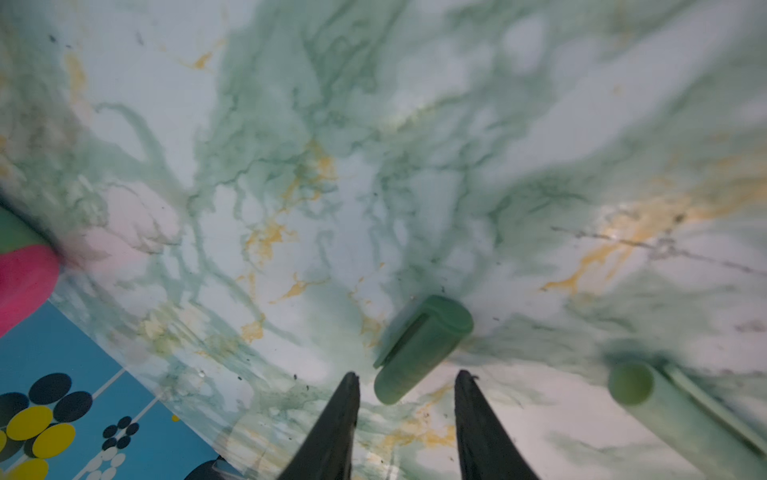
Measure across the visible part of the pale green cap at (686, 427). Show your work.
Actual size ≈ 1.7 cm
Opposite edges: (670, 447), (712, 396)
Size in the image = √((712 - 670)² + (447 - 396)²) = 66 px
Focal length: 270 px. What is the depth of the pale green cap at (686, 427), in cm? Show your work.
Depth = focal length · actual size / size in the image = 270 · 1.7 / 66 = 7.0 cm
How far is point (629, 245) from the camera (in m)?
0.06
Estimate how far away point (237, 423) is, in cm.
24.0
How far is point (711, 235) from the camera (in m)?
0.06
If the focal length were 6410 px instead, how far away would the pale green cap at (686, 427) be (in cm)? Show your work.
Depth = focal length · actual size / size in the image = 6410 · 1.7 / 66 = 165.1 cm
